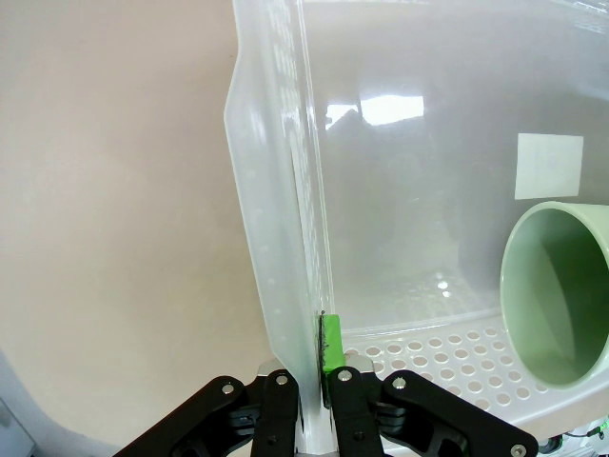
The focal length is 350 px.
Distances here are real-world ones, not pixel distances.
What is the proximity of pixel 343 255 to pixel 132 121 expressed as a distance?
14.5 cm

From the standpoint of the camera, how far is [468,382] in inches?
6.71

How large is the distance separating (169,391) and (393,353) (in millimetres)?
191

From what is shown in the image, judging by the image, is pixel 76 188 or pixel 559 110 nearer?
pixel 559 110

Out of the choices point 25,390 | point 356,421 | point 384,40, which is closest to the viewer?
point 356,421

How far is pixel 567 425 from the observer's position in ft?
0.82

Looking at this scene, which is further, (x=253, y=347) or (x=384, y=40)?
(x=253, y=347)

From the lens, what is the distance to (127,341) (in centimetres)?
24.1

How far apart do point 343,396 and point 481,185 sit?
14.7 centimetres

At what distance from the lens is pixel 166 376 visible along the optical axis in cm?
25.2

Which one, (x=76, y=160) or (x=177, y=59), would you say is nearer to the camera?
(x=177, y=59)

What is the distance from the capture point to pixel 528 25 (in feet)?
0.46

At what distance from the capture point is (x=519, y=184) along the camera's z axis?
7.10 inches

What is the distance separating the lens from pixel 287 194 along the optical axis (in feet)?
0.28

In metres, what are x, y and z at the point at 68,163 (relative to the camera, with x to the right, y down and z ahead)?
(-0.155, -0.046, 0.187)

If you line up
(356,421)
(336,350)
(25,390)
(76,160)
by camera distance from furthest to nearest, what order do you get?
(25,390)
(76,160)
(336,350)
(356,421)

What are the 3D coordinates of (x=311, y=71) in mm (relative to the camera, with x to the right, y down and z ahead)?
(4, -80, 158)

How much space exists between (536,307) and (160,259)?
23.7 cm

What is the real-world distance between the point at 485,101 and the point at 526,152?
4.2cm

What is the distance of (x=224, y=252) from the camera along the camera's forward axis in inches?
7.88

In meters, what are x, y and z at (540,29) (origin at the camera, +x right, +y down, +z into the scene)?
(0.135, -0.116, 0.139)

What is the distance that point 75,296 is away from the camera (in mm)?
231

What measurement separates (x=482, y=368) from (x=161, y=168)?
22.2 cm
